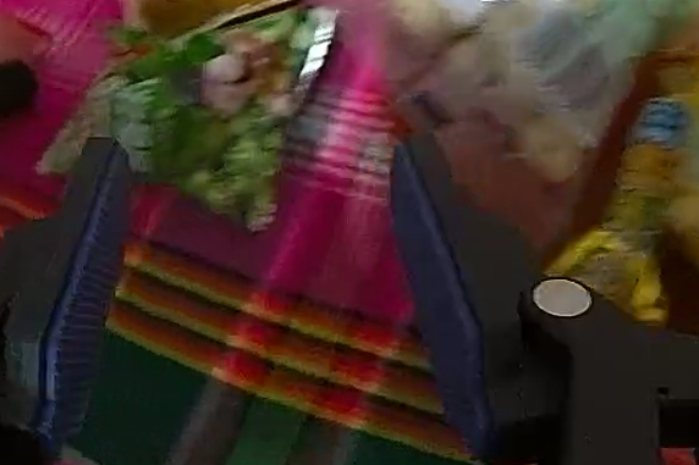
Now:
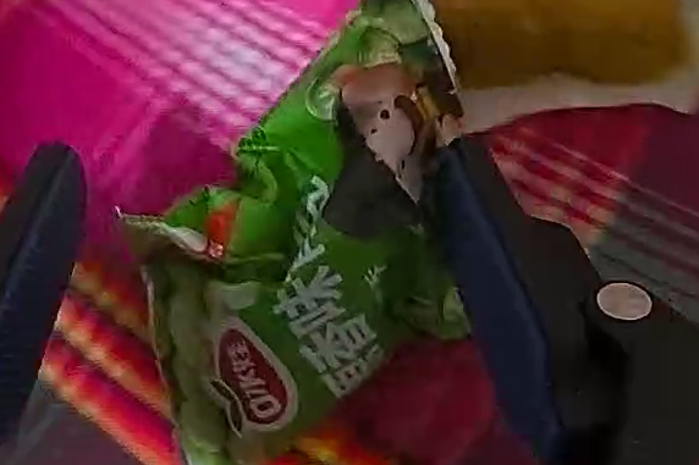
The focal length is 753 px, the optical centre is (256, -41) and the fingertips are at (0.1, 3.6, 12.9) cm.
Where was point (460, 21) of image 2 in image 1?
[152, 5]
